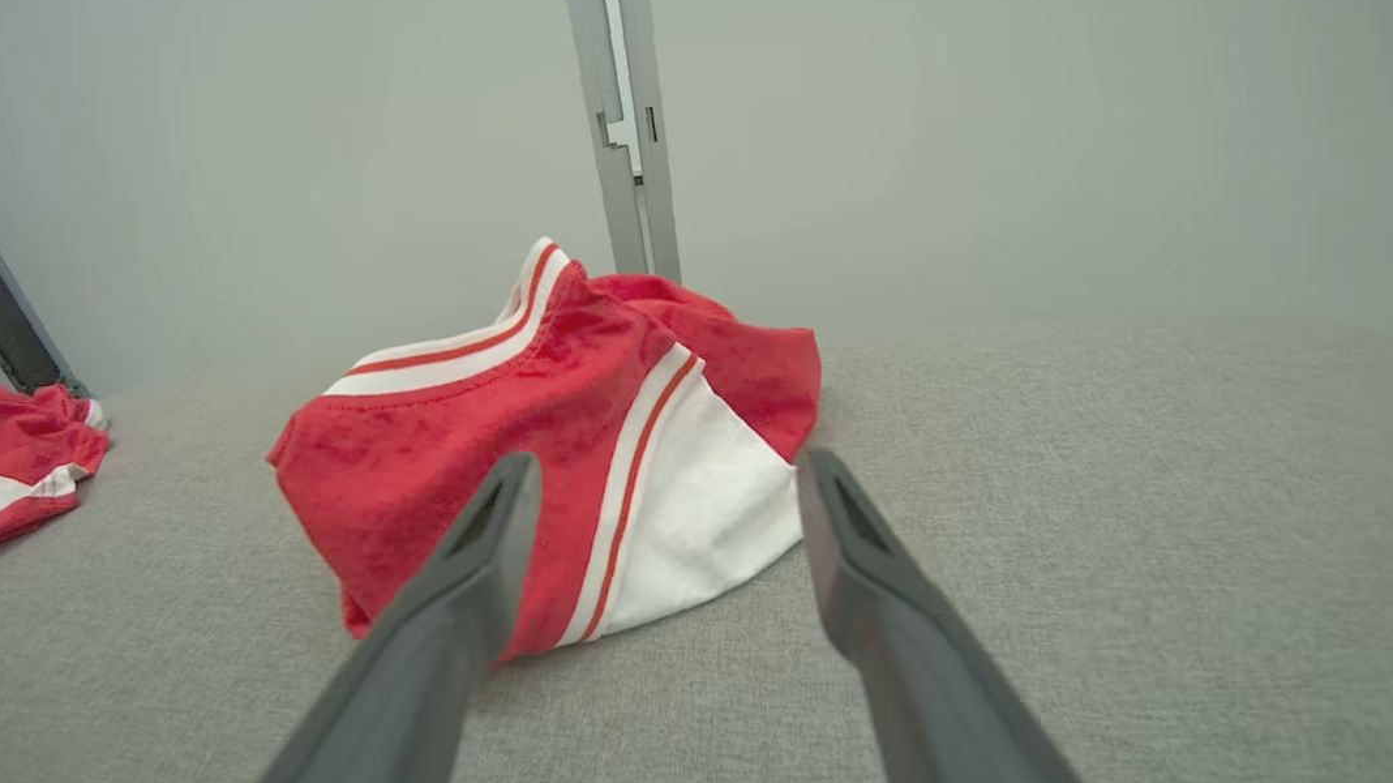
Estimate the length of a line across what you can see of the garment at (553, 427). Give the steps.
Actual size ≈ 12.6 cm
Opposite edges: (500, 315), (646, 622)
Size in pixels = √((646 − 500)² + (622 − 315)²) = 340 px
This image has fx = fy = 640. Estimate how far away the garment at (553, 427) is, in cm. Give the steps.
Distance from the camera = focal length × actual size ÷ size in pixels = 640 × 12.6 ÷ 340 = 23.7 cm
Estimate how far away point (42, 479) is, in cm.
40.6
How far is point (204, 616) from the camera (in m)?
0.284
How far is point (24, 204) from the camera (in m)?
0.889
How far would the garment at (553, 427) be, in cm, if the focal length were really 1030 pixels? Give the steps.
Distance from the camera = focal length × actual size ÷ size in pixels = 1030 × 12.6 ÷ 340 = 38.2 cm
